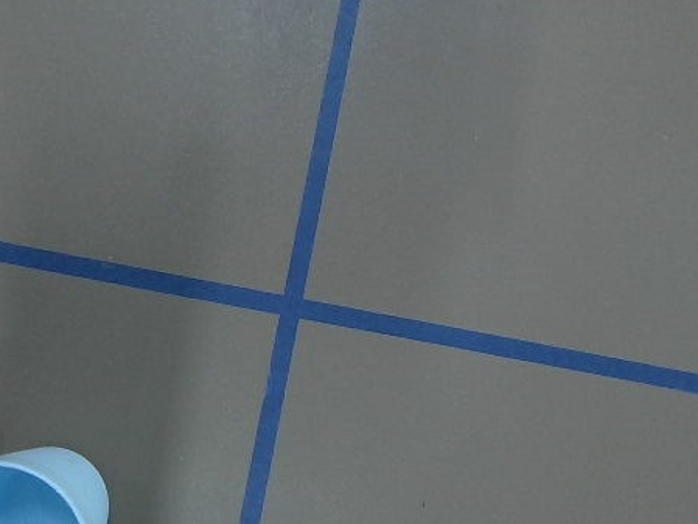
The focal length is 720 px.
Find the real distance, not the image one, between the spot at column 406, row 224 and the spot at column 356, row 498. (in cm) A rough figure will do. 14 cm
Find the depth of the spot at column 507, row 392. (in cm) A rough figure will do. 37 cm
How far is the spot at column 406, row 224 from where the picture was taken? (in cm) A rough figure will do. 37 cm
